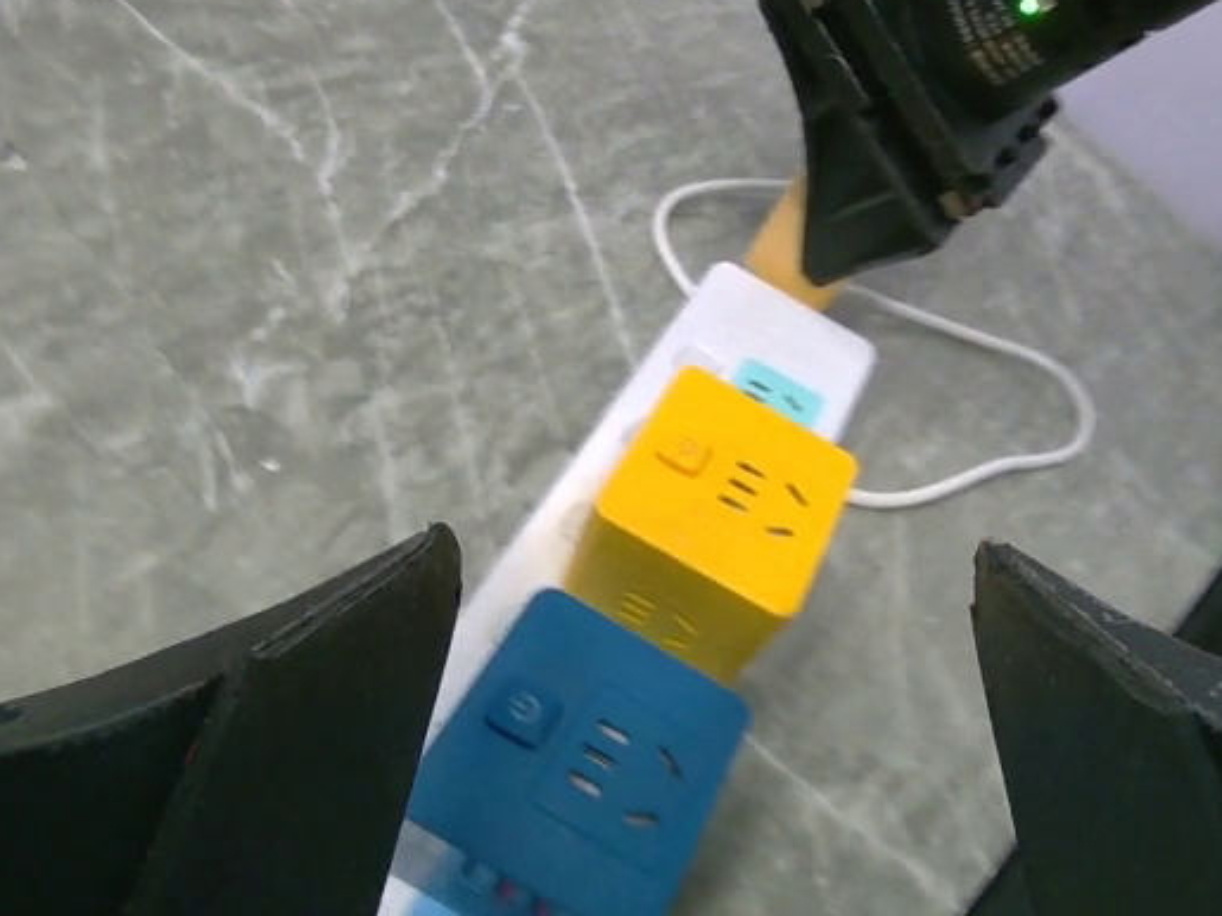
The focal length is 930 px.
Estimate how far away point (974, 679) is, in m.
0.357
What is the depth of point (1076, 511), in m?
0.432
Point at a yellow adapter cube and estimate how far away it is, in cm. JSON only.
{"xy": [715, 518], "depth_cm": 24.1}
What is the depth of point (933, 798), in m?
0.322
